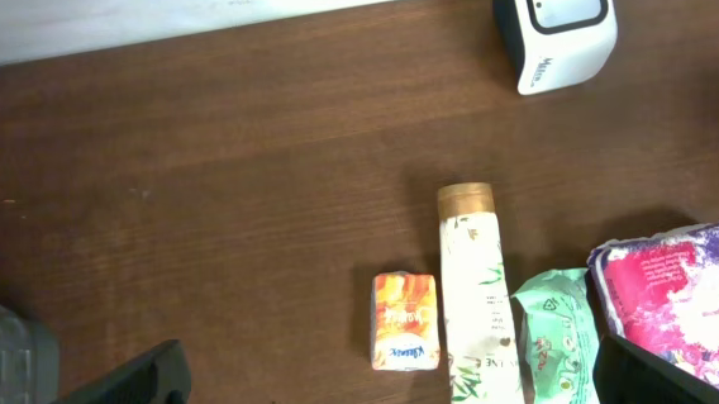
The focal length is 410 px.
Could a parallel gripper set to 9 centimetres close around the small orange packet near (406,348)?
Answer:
yep
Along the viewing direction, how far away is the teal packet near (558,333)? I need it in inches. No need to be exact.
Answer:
It's 12 inches away.
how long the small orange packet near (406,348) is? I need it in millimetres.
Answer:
My estimate is 78 millimetres.
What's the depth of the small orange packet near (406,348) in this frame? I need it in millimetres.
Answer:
Somewhere near 332 millimetres.
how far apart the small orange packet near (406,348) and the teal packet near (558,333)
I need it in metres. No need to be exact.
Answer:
About 0.12 metres apart.
